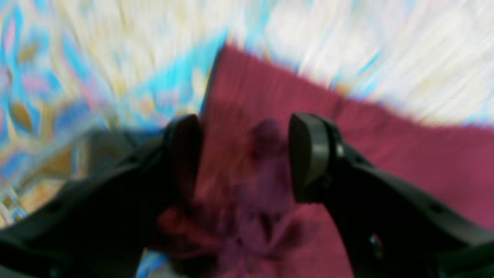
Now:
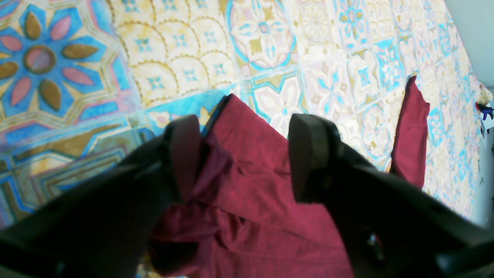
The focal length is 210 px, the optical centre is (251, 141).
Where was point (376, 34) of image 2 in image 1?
out of view
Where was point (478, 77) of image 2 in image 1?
out of view
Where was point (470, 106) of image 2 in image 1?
out of view
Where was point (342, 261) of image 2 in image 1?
hidden
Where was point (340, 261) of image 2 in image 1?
hidden
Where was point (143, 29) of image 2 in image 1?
out of view
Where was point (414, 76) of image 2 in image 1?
out of view
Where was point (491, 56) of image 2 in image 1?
out of view
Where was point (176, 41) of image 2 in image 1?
out of view
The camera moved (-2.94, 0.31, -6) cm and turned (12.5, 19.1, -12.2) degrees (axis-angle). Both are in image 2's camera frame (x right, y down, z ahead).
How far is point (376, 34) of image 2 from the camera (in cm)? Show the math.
Match in image 1: out of view, so can't triangulate
Depth ≈ 34.5 cm
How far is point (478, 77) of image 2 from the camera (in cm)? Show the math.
Match in image 1: out of view, so can't triangulate
Depth ≈ 75.6 cm
